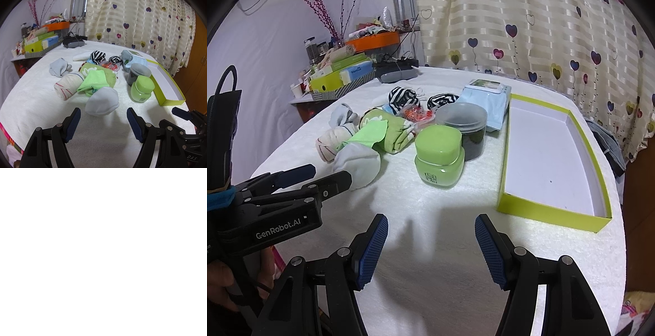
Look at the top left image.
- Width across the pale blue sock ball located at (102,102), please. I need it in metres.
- Approximately 0.046 m.
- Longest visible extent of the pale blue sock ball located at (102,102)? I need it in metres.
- Approximately 0.069 m.
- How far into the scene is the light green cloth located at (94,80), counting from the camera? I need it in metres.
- Approximately 0.194 m.
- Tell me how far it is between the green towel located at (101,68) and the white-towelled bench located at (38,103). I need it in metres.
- Approximately 0.200 m.
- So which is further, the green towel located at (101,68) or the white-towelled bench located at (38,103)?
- The green towel.
